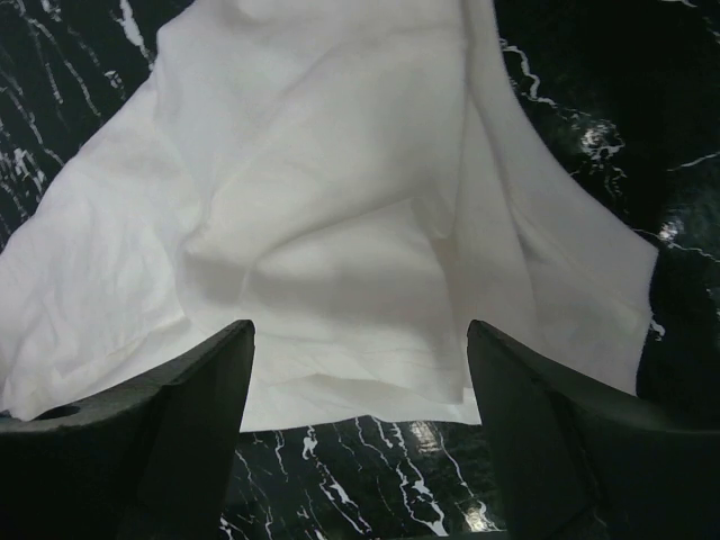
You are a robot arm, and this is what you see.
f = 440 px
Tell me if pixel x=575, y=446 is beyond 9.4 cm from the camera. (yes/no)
No

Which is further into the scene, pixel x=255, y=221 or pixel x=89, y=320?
pixel x=89, y=320

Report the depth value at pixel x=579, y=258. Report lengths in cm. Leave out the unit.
17.4

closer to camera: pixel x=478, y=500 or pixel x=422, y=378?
pixel x=422, y=378

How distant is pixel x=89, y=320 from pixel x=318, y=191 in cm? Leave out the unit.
28.6

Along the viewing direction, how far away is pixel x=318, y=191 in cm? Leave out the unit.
21.9

